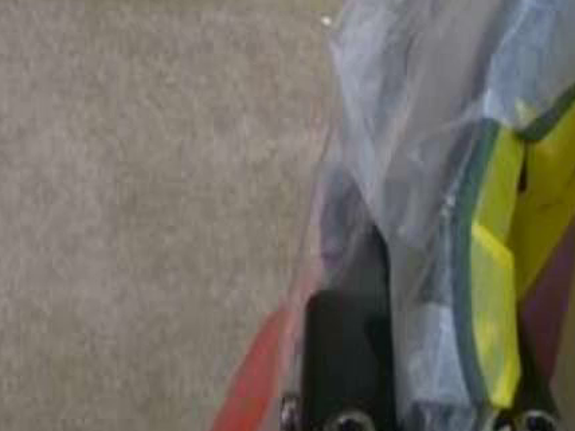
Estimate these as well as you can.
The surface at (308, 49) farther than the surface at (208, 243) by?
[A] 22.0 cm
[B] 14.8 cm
B
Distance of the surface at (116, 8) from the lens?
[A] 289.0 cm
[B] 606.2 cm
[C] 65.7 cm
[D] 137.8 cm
C
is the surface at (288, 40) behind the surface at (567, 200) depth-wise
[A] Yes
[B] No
A
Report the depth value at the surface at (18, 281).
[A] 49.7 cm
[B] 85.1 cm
A
